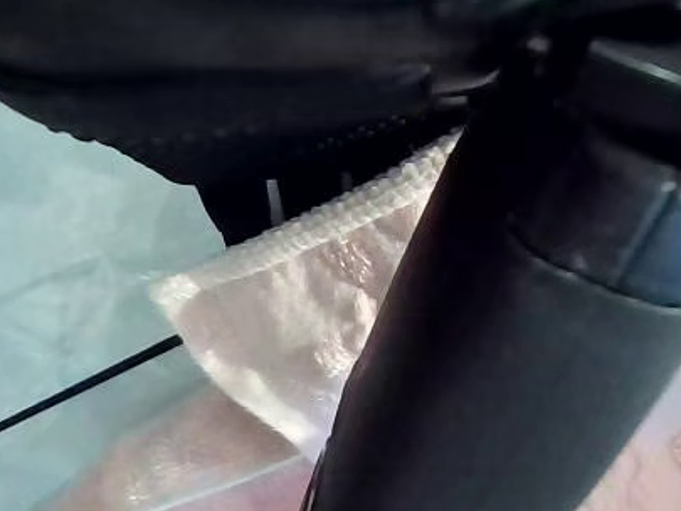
[request] Quick one: depth of the spot at pixel (537, 476) (m)? A rough figure will do.
[reply] 0.06 metres.
[request] From where this photo was taken, how far away is the spot at pixel (421, 434) (m)? A rough figure will do.
[reply] 0.06 metres.
[request] Depth estimate for the spot at pixel (505, 453), please. (Unit: m) A rough figure will do.
[reply] 0.06 metres.
[request] Report the point-to-point distance between the spot at pixel (491, 473) and the spot at pixel (631, 424). (Unit: m) A rough figure will do.
[reply] 0.02 metres.
